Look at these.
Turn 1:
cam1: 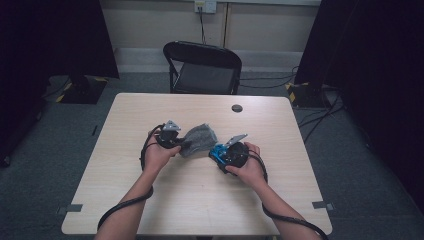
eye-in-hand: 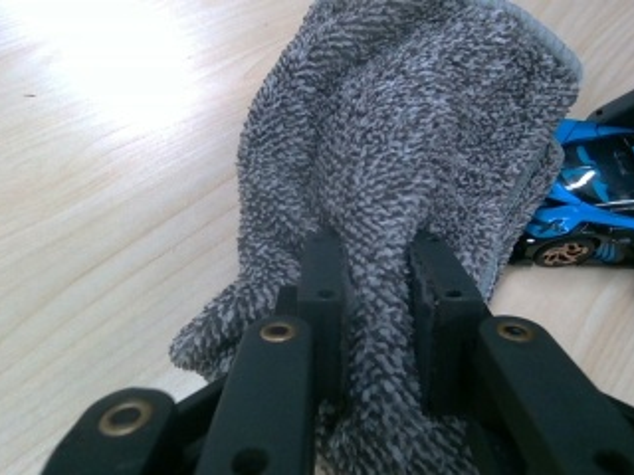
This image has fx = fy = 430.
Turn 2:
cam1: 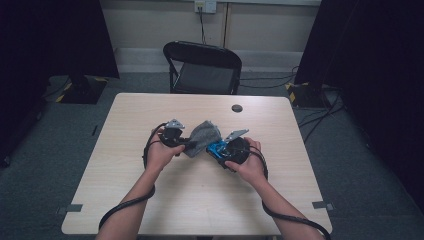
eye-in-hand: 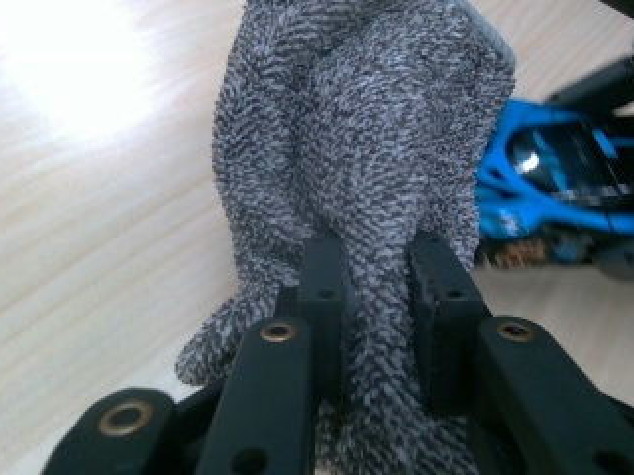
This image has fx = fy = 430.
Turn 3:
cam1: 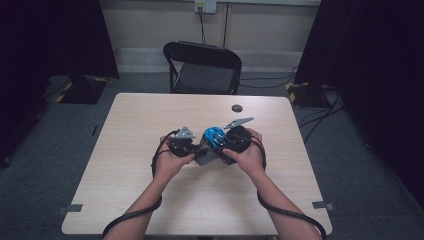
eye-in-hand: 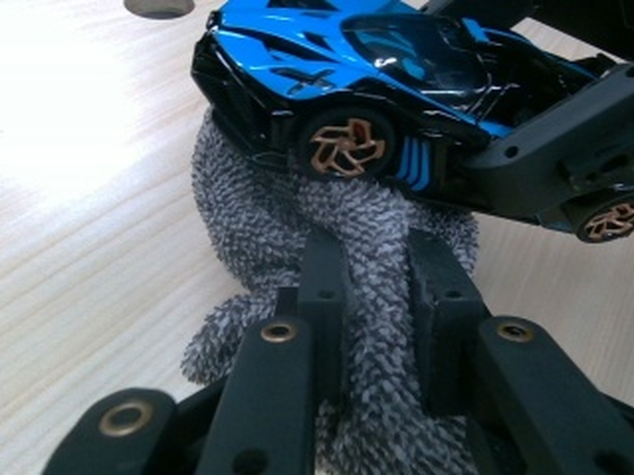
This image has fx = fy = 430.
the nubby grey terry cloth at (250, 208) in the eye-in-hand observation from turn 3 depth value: 4.2 inches
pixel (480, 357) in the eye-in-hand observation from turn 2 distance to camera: 2.7 inches
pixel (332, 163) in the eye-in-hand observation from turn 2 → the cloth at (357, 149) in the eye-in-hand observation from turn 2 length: 0.3 inches
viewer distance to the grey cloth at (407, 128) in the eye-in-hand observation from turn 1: 4.1 inches
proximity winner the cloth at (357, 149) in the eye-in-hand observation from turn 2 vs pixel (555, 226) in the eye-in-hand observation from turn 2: The cloth at (357, 149) in the eye-in-hand observation from turn 2
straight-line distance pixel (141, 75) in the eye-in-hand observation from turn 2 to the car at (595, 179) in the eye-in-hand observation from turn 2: 8.6 inches
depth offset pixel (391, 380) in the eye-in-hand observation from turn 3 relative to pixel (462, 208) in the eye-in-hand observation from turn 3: -1.4 inches
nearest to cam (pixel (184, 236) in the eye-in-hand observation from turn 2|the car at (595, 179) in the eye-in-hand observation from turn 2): The car at (595, 179) in the eye-in-hand observation from turn 2
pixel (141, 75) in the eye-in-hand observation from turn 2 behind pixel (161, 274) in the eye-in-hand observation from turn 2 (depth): 2.3 inches
